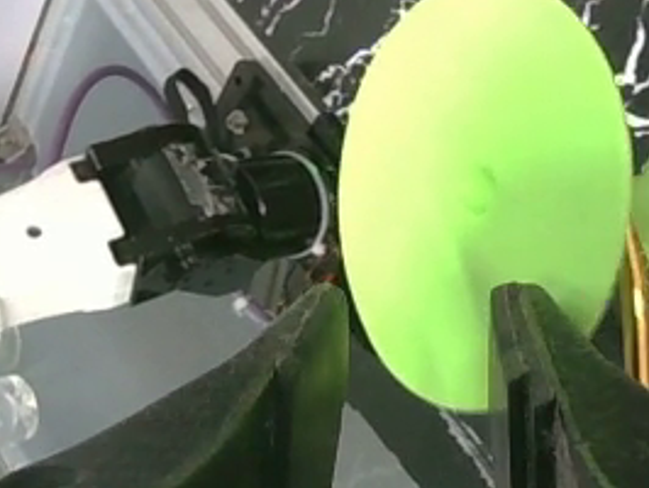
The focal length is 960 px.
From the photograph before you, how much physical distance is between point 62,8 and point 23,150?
0.135 metres

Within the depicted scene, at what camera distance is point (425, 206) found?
166mm

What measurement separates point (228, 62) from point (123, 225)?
0.193 m

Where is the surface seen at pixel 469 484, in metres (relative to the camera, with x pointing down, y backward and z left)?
(0.136, -0.545, -0.083)

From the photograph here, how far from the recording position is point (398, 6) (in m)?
0.526

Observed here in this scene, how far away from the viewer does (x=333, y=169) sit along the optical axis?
0.573m

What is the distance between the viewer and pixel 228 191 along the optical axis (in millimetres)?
501

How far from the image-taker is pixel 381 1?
1.754 ft

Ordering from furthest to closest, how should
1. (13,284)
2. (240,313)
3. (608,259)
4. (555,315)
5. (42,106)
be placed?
1. (42,106)
2. (240,313)
3. (13,284)
4. (608,259)
5. (555,315)

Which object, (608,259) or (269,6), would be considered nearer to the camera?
(608,259)

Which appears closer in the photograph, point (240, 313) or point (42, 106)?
point (240, 313)

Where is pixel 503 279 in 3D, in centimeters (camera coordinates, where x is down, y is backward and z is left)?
(0.6, -15.9, -3.0)

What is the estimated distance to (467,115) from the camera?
0.160m

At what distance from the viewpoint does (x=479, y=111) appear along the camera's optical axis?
15.8 cm

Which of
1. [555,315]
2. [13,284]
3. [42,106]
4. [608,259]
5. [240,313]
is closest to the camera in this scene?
[555,315]

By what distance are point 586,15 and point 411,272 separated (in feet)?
1.035

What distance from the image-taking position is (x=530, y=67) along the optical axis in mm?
152

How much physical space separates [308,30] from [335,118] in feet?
0.185

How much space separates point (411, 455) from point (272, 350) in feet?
1.555

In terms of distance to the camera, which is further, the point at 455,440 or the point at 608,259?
the point at 455,440

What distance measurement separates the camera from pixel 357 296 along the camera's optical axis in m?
0.178

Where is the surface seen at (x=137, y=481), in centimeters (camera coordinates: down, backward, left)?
(1.8, -7.7, 1.4)
